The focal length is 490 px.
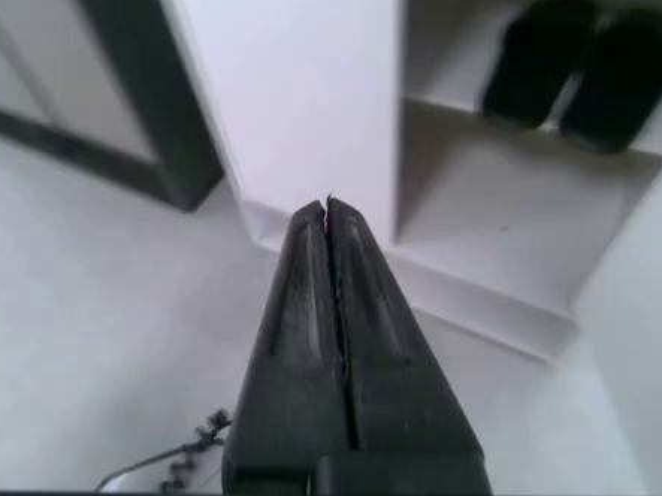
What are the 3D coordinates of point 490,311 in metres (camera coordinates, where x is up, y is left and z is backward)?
(-0.105, -0.261, -0.842)

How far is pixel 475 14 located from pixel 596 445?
643 mm

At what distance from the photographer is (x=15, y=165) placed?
46.89 inches

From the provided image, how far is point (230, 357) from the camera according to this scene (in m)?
0.87

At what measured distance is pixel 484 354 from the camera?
845mm

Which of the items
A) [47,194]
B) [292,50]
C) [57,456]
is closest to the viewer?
[292,50]

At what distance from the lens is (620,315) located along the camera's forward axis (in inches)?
22.68

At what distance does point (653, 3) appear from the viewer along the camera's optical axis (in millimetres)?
628

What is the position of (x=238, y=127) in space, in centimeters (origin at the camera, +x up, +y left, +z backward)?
(17.5, 13.6, -70.3)

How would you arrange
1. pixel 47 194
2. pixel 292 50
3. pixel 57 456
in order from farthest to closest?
pixel 47 194 → pixel 57 456 → pixel 292 50

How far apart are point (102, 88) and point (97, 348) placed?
0.48 meters

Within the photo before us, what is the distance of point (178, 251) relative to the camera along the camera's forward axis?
39.55 inches

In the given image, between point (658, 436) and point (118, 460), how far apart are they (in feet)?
2.47

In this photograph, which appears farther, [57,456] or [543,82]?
[57,456]

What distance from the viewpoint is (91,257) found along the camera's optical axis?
1017 mm

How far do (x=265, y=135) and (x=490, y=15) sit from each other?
34.1cm

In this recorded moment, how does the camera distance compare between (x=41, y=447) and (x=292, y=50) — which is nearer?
(x=292, y=50)

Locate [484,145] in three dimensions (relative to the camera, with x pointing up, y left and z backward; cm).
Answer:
(17.5, -25.9, -85.9)

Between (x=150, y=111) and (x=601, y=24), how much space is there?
685 mm

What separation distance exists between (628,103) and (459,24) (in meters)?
0.24

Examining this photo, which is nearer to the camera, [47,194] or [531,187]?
[531,187]

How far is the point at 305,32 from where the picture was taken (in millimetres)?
516

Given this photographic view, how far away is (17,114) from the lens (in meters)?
1.07
